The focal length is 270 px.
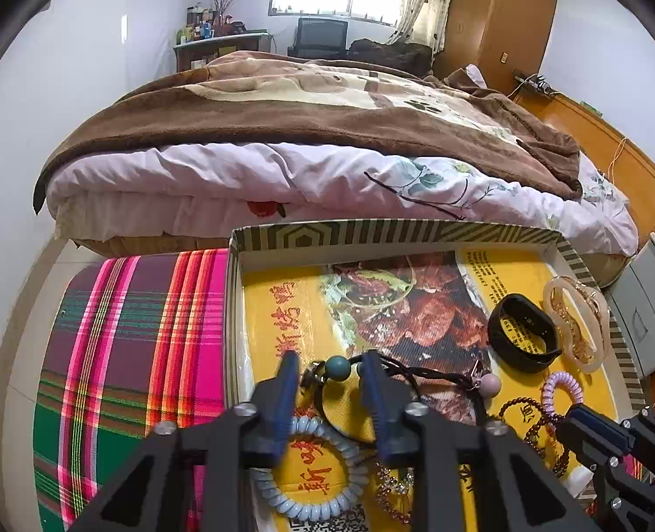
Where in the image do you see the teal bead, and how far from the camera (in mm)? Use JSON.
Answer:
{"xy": [337, 367], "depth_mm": 124}

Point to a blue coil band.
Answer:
[310, 498]

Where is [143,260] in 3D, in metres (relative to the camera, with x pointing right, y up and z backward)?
(-0.145, 0.007, -0.179)

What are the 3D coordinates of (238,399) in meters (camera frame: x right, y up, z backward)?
(-0.042, -0.062, -0.111)

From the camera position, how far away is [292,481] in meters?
0.097

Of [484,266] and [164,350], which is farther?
[484,266]

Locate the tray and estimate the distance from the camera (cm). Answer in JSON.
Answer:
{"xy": [380, 234], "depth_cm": 18.4}

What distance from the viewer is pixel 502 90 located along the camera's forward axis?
1.316 meters

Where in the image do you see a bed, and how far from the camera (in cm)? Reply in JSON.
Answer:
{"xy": [314, 125], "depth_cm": 46.7}

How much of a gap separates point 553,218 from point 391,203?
433 millimetres

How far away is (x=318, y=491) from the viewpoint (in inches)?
3.73

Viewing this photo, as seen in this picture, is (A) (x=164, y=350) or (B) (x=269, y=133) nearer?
(A) (x=164, y=350)

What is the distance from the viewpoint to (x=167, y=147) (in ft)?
1.231

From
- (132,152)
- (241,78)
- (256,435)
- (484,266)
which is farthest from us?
(241,78)

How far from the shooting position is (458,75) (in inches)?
51.91

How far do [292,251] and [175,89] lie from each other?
24.18 inches

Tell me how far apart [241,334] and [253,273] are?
4.6 centimetres

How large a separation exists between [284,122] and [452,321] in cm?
46.1

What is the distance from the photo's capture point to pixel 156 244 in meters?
0.445

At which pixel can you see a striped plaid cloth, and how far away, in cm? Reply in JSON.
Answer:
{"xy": [130, 331], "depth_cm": 14.0}

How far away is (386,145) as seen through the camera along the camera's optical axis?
45.9 centimetres

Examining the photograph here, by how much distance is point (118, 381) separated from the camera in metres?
0.117
